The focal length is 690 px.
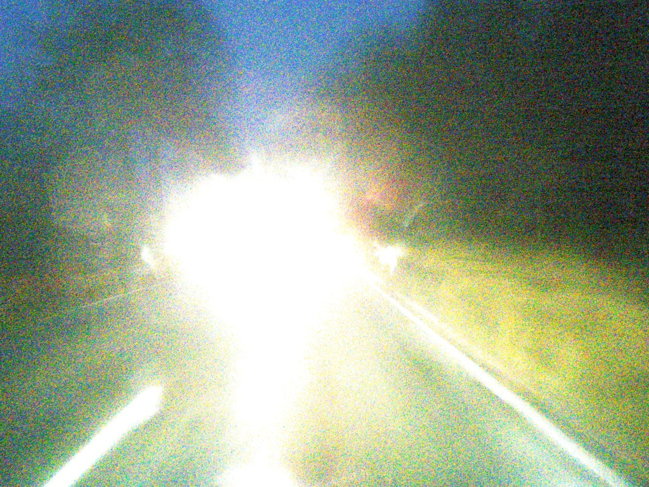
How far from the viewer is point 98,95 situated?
103 ft

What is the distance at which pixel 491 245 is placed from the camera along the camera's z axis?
2891cm

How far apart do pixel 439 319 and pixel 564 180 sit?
11.0m

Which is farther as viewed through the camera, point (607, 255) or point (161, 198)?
point (161, 198)

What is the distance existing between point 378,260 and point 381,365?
17.9 meters

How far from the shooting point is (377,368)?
27.3ft

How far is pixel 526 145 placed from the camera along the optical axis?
77.9 ft

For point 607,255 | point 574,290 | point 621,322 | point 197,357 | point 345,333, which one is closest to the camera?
point 197,357

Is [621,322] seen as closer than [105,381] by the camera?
No

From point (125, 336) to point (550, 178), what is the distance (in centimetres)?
1454

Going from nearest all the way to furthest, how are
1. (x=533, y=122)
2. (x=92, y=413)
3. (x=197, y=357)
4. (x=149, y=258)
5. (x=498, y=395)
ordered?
(x=92, y=413)
(x=498, y=395)
(x=197, y=357)
(x=533, y=122)
(x=149, y=258)

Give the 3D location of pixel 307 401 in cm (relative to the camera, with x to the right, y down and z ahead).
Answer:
(-17, 147, 678)

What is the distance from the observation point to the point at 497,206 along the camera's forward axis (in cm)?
2938

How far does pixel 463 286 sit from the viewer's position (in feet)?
59.5

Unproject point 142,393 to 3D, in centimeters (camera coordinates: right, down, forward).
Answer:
(-173, 136, 662)

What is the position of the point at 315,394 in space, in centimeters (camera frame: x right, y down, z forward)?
(-9, 143, 691)

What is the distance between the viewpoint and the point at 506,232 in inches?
1146

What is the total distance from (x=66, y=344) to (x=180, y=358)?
86.3 inches

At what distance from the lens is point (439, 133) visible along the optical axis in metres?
40.6

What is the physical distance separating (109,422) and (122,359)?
3.08 m

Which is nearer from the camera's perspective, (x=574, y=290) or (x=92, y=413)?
(x=92, y=413)

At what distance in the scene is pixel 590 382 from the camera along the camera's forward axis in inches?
251

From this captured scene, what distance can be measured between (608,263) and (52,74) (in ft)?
85.3
